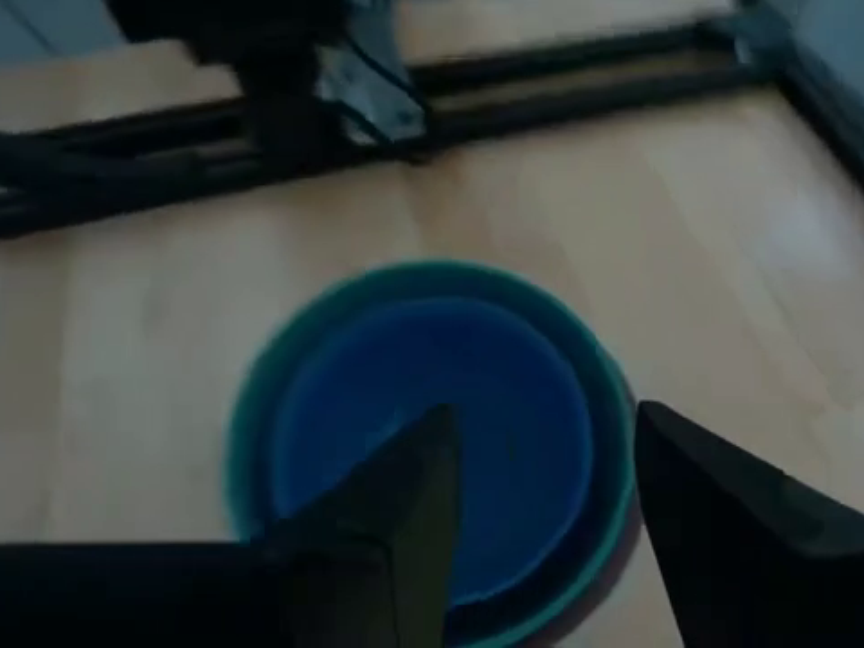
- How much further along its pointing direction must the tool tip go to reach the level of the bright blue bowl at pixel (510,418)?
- Approximately 0.115 metres
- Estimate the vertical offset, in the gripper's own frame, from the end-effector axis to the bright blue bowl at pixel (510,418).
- Down: 0.063 metres
